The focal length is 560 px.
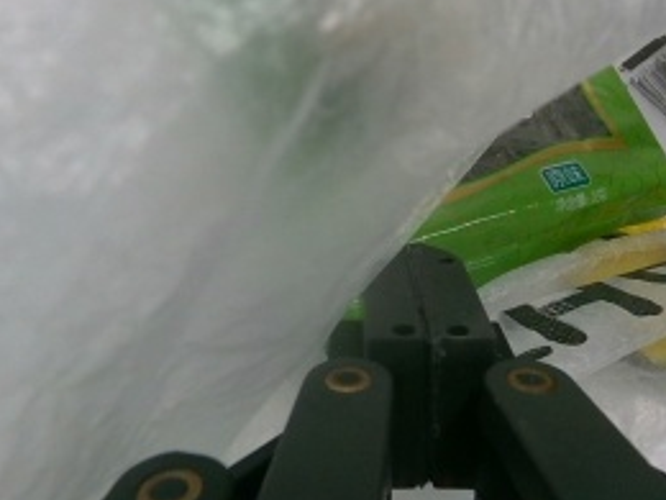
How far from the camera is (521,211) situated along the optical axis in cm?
13.4

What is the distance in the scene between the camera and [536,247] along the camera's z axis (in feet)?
0.422

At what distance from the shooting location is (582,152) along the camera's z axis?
0.143m

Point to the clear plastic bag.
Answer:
(129, 180)

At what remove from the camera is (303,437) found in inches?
2.47

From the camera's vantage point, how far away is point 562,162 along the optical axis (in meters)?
0.140

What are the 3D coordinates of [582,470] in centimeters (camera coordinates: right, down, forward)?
(2.5, 2.2, 5.4)

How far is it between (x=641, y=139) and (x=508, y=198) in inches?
1.85

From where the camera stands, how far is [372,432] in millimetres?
64

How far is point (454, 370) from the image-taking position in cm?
7.8

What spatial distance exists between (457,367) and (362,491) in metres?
0.028

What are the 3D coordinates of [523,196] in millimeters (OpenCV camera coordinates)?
(47, -13, 135)

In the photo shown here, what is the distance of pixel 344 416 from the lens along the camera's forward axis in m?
0.066
